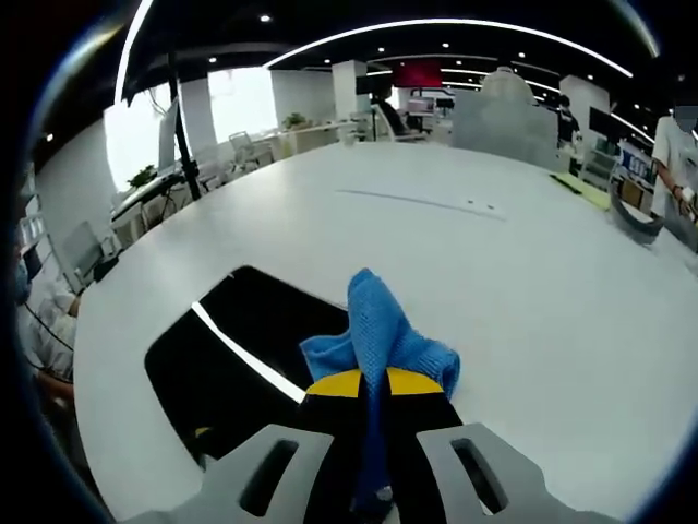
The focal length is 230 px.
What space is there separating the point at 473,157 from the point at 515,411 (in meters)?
0.735

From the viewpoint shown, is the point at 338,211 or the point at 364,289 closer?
the point at 364,289

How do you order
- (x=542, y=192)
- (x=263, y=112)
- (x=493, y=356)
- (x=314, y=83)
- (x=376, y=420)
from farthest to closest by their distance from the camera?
(x=314, y=83), (x=263, y=112), (x=542, y=192), (x=493, y=356), (x=376, y=420)

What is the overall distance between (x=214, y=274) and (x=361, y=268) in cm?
17.5

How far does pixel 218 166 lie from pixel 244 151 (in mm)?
957

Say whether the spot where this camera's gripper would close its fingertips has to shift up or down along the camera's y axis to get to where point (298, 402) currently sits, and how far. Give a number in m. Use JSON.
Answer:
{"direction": "down", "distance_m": 0.024}

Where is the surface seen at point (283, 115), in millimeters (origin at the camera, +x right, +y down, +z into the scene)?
(-1955, -3692, 4410)

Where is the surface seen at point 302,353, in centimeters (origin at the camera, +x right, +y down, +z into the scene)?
(-4.1, 5.7, 14.4)

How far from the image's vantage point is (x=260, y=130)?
163.38 inches

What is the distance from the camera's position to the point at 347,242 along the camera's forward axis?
255 millimetres

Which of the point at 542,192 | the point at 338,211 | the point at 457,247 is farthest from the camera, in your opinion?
the point at 542,192

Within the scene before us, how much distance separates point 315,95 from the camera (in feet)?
15.890

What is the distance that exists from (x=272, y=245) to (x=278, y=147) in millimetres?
4232

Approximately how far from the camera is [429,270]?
0.208 m

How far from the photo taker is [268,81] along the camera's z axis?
3.760 m

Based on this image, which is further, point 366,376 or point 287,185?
point 287,185

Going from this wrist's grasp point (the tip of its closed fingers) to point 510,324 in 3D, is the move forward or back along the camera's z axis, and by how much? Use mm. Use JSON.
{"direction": "forward", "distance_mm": 22}

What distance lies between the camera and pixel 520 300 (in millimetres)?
166

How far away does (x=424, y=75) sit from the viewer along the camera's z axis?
1948 millimetres

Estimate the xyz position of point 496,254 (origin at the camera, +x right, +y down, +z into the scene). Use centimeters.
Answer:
(14.3, -1.4, 21.9)

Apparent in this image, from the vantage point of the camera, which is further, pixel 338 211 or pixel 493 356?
pixel 338 211

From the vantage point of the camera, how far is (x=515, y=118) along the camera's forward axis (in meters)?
0.625

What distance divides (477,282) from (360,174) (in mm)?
380

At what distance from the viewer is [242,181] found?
23.18 inches

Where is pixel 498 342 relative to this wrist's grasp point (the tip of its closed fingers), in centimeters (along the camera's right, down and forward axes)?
(8.6, -0.2, 1.2)

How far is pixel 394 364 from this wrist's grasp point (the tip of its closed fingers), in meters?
0.018

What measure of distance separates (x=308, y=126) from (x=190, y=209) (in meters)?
3.797
